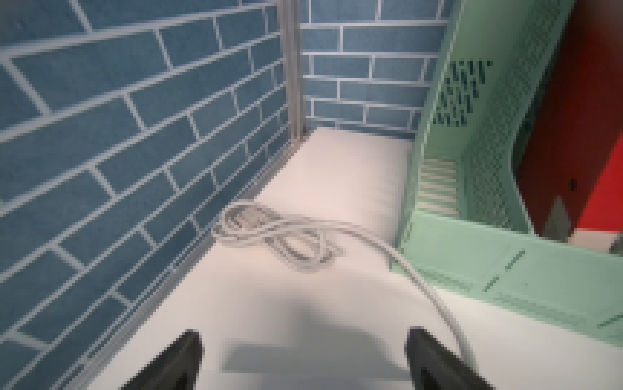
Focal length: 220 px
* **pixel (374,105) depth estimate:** 0.453 metres
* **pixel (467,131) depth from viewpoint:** 0.350 metres
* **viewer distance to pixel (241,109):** 0.376 metres
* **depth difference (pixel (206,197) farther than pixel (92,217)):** 0.133 metres
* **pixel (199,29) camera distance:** 0.276 metres
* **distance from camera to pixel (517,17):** 0.257 metres
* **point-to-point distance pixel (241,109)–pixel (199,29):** 0.115 metres
